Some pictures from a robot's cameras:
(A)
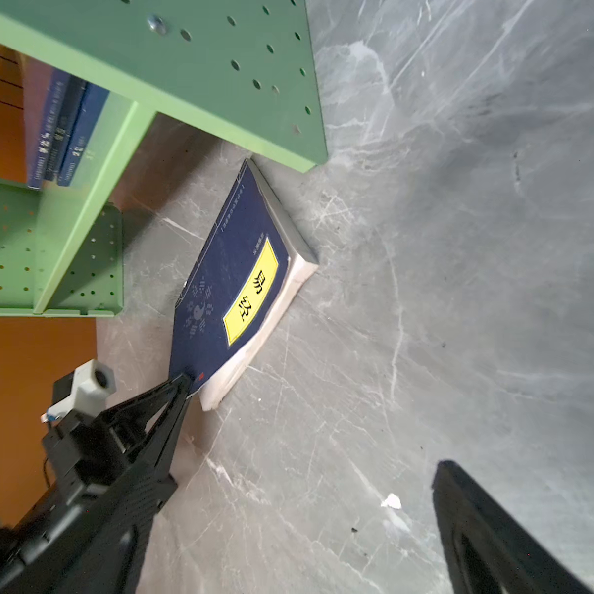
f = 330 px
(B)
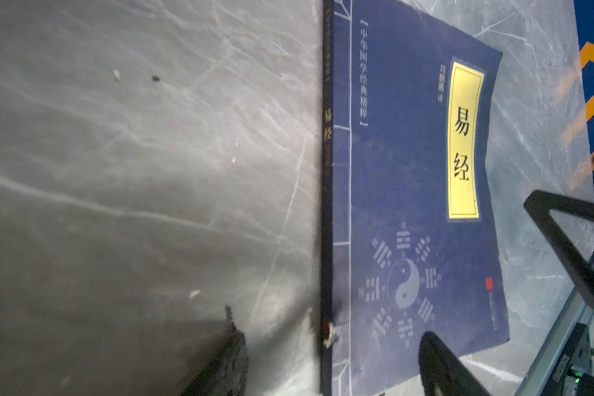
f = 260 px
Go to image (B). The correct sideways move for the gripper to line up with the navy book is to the right.
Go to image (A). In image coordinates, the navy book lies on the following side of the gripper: left.
